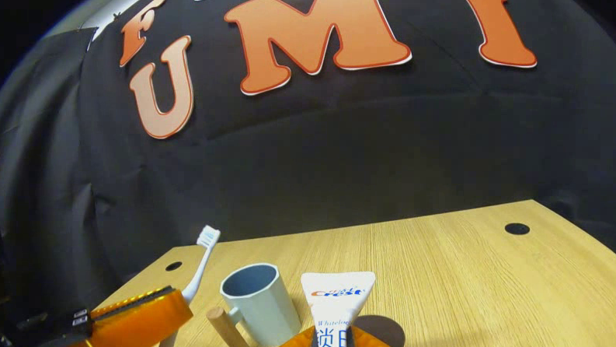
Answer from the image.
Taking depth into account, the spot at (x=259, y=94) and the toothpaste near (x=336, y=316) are 20.4 in apart.
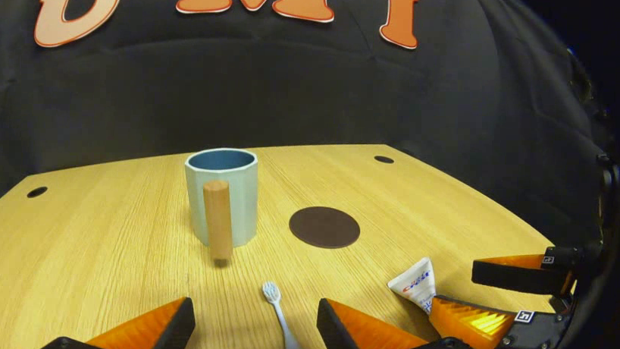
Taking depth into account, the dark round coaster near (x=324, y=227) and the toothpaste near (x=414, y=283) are 5.6 in apart.
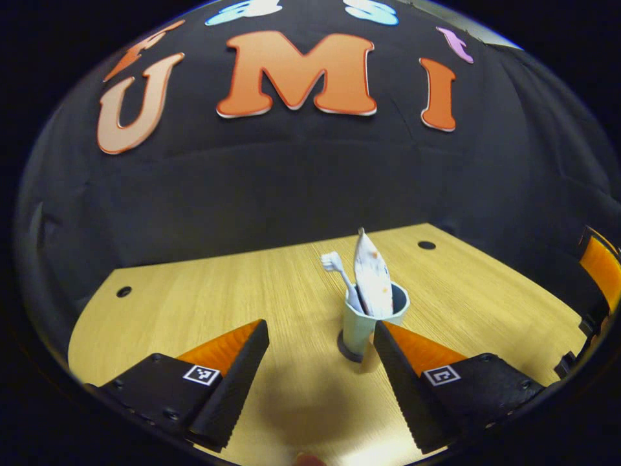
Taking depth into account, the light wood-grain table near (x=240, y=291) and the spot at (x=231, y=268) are 3.9 in apart.
